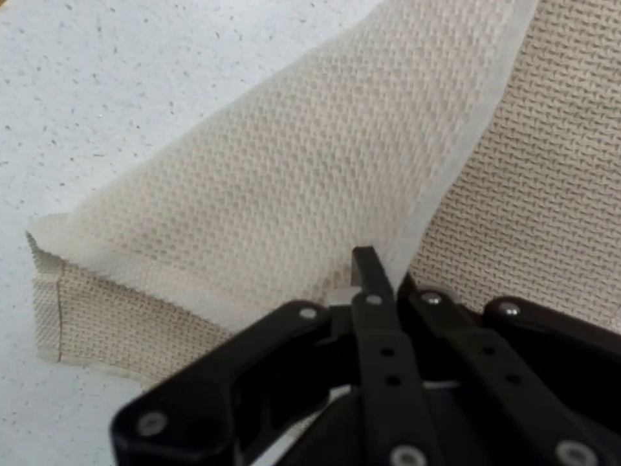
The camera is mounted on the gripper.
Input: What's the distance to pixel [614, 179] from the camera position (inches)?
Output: 9.5
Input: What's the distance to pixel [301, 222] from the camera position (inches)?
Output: 8.0
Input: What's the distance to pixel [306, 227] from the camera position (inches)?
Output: 8.0
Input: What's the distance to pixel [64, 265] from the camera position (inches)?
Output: 11.4
